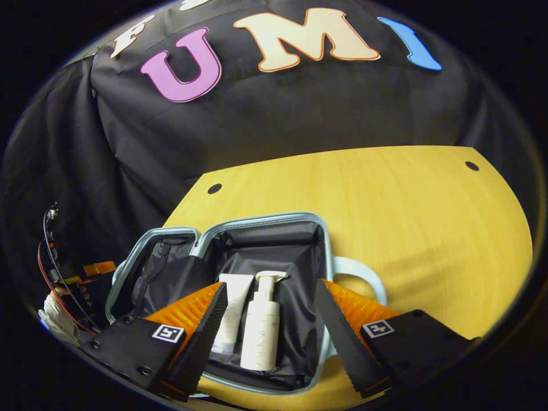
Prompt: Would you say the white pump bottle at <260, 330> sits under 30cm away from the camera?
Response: Yes

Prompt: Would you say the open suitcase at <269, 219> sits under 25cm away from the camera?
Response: No

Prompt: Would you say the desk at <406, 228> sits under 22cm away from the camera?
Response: No

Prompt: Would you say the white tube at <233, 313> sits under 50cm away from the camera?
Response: Yes

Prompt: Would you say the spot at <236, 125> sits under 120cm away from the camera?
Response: Yes

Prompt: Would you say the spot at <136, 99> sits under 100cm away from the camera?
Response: Yes

